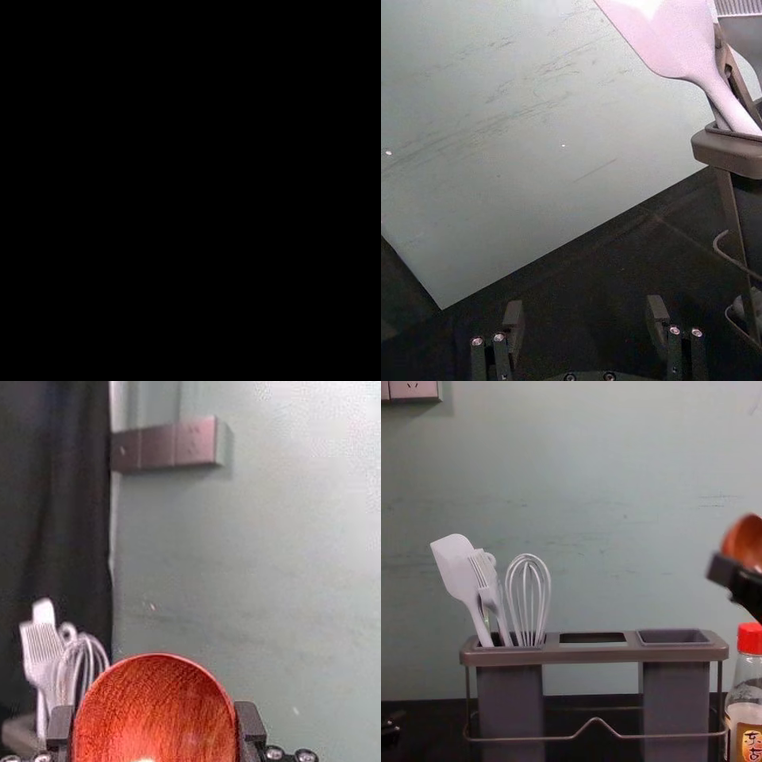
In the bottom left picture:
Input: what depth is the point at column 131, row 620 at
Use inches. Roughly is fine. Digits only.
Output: 40
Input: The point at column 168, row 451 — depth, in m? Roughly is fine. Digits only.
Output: 0.88
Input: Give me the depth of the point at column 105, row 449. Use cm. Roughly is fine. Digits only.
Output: 96
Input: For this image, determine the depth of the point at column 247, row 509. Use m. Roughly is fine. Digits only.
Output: 0.85
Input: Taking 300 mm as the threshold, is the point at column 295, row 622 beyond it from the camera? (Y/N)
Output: Y
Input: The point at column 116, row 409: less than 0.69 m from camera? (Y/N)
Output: N
